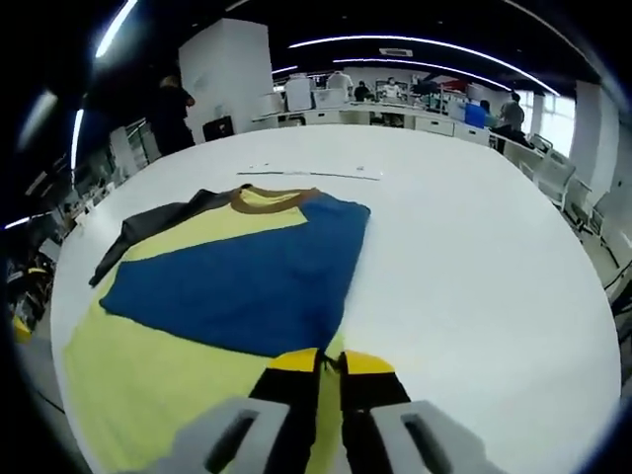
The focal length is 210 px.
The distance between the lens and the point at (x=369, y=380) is 75 millimetres.
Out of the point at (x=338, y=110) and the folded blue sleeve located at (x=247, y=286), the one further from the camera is the point at (x=338, y=110).
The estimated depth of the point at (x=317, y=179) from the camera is 327 millimetres.
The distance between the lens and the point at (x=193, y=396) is 95 millimetres.
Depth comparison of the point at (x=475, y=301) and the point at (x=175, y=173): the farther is the point at (x=175, y=173).
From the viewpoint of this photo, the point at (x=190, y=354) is 119 millimetres away.
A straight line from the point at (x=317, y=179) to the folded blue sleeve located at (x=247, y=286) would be 229 millimetres long.
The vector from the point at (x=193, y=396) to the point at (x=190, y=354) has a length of 35 millimetres.
